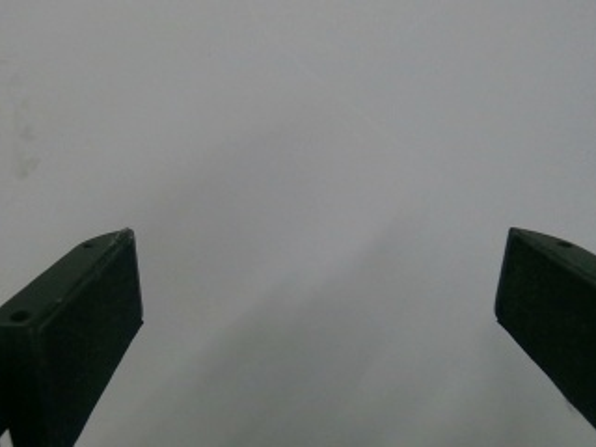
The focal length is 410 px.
Tell me the distance between the spot at pixel <306, 416> and the spot at pixel <218, 43>. Give it in inches.
Answer:
7.3 inches
Which lies at the greater depth: the spot at pixel <198, 284> or the spot at pixel <107, 282>?
Answer:
the spot at pixel <198, 284>
What's the camera's distance to the spot at pixel <215, 265>, in inches?
Answer:
5.9 inches
camera to the spot at pixel <257, 41> distance pls
Give it in inches.
Answer:
8.3 inches
Estimate the camera's range to the spot at pixel <270, 97>. Give it in inches.
Answer:
7.5 inches
